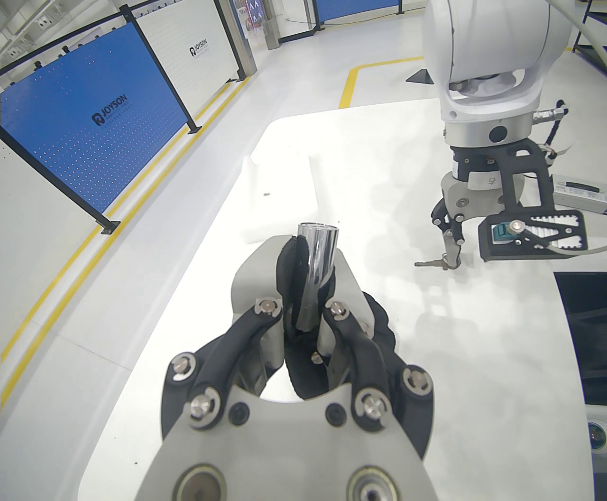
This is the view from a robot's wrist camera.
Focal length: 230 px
**Question:** Find the distance between the lock seen at column 317, row 251 and the camera. Answer in mm.
**Answer:** 99 mm.

**Question:** What distance is point column 525, row 357 from the camera at? Answer in mm.
**Answer:** 241 mm.

**Question:** is the camera less than 800 mm away from point column 226, row 203
**Answer:** Yes.

**Question:** How far is point column 137, row 46 from where the picture was taken? Answer in mm.
**Answer:** 1882 mm.

**Question:** Answer this for the image: point column 271, row 71 closer to the camera than point column 271, row 30?
**Answer:** Yes.

**Question:** Okay, point column 346, row 246 versus point column 451, row 207: which one's closer to the camera?
**Answer:** Point column 451, row 207.

